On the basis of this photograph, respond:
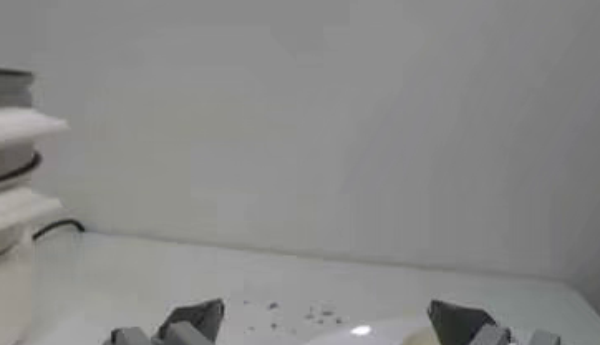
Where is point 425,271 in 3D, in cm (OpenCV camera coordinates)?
(15.4, 12.2, 67.2)

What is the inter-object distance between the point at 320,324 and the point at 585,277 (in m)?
0.35

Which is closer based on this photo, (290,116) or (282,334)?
(282,334)

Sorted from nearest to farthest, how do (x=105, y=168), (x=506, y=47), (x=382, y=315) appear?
(x=382, y=315), (x=506, y=47), (x=105, y=168)

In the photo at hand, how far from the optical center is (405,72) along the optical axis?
633 mm

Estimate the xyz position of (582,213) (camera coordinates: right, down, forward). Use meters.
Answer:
(0.329, 0.047, 0.634)

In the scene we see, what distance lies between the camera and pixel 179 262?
65.4 cm

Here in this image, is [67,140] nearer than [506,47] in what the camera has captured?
No

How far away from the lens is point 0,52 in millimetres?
731

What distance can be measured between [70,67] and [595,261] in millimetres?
695

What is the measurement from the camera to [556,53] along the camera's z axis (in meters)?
0.60

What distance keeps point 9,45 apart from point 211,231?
363 millimetres

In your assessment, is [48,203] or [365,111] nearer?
[48,203]

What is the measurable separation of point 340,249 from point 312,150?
132 millimetres

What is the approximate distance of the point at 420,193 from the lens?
2.170 ft

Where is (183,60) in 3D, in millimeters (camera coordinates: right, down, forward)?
(-144, -137, 681)

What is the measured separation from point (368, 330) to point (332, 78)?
1.012 ft

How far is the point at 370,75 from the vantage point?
640 mm

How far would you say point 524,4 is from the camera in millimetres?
597

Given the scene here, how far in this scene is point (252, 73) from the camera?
666 mm

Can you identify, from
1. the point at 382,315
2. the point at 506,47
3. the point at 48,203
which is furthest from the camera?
the point at 506,47

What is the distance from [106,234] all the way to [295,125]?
30.0 cm

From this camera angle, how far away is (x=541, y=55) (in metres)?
0.60
